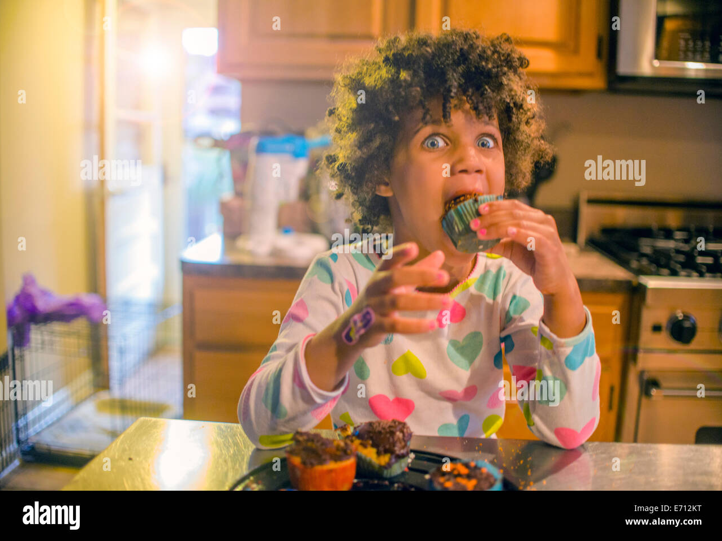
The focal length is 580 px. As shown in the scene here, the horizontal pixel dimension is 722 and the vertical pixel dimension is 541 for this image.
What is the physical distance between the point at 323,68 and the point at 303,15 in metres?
0.16

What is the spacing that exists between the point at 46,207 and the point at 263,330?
116 centimetres

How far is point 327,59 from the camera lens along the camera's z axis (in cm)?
179

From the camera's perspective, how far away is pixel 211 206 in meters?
3.38

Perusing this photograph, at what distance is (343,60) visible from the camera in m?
1.67

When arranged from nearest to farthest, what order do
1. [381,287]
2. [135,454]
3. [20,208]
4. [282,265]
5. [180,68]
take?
[381,287]
[135,454]
[282,265]
[20,208]
[180,68]

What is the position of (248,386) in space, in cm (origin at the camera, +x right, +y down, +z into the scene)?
(-13, 14, 68)

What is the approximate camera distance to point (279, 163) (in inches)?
70.5

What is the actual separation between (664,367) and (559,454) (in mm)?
1027

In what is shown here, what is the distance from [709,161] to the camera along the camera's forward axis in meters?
2.07

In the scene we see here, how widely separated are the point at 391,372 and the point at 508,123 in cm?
40

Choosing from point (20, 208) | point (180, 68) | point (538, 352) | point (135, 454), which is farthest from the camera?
point (180, 68)

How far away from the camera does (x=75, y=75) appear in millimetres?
2315

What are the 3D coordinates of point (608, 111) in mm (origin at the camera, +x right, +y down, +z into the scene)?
(884, -570, 2063)

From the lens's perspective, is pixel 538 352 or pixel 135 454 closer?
pixel 135 454

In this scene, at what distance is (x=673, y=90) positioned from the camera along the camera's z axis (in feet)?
6.45

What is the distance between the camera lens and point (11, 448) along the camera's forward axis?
1890 mm

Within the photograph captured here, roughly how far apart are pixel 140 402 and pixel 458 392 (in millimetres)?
2027

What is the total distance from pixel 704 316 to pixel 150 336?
253 centimetres

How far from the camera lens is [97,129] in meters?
2.43

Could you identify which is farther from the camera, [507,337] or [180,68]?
[180,68]

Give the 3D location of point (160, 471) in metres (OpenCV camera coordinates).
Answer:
(-0.20, 0.20, 0.57)

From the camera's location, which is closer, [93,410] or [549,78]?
[549,78]
